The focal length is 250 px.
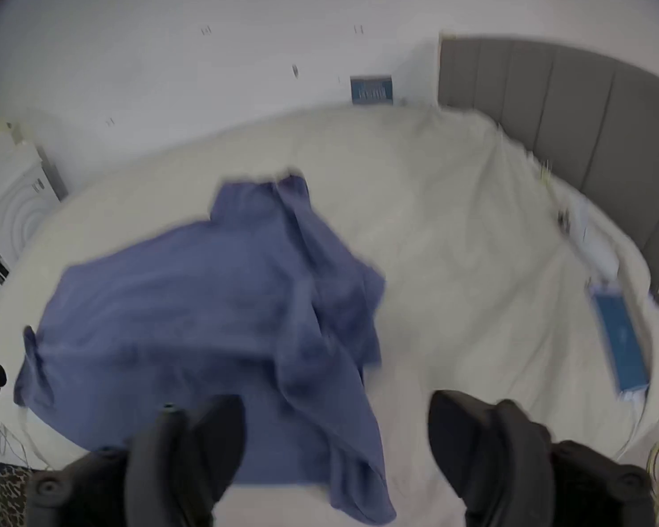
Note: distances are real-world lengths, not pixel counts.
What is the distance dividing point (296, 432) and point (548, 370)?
0.236 metres

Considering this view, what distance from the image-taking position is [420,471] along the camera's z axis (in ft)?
0.453

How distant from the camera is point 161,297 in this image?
0.266 meters

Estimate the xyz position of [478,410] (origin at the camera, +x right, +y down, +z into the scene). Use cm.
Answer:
(5.3, 5.2, 7.0)

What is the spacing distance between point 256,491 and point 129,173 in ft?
3.652

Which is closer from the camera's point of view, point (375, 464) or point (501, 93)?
point (375, 464)

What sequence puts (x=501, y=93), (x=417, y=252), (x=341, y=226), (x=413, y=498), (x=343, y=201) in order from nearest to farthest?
(x=413, y=498), (x=417, y=252), (x=341, y=226), (x=343, y=201), (x=501, y=93)

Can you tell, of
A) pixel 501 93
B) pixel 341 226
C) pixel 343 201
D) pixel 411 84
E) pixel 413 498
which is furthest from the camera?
pixel 411 84

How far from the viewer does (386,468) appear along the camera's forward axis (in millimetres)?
145

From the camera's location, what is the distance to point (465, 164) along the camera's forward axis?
15.94 inches

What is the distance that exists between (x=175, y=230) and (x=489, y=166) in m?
0.562

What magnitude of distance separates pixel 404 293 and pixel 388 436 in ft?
0.457

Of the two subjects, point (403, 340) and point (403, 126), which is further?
point (403, 126)

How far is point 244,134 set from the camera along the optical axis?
73.2 cm

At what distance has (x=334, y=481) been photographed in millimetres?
135

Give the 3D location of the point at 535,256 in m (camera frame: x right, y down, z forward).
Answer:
(0.263, -0.014, 0.253)

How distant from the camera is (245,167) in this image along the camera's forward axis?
1.682 feet

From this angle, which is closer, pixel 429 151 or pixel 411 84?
pixel 429 151

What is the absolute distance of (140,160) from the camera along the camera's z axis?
3.054 feet

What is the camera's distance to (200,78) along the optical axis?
2.699 ft

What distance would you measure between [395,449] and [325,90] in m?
1.181

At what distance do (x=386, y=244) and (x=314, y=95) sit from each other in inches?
37.91

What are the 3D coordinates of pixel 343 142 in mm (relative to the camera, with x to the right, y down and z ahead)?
(29, -277, 538)
